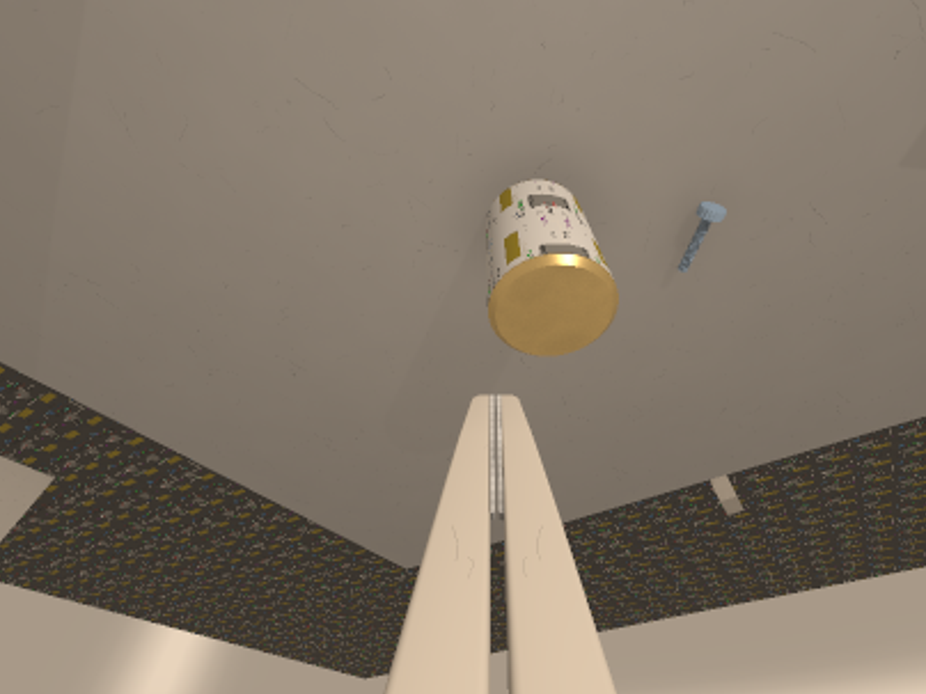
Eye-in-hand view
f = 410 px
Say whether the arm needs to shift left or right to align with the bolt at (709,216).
Right.
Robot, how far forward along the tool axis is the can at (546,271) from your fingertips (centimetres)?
Roughly 9.1 cm.
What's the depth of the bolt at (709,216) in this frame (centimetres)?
Roughly 29.9 cm.
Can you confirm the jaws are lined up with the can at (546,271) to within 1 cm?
No.
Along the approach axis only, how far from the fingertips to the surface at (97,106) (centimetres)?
Roughly 19.3 cm.
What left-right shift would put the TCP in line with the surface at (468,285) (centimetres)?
Left 2.0 cm.
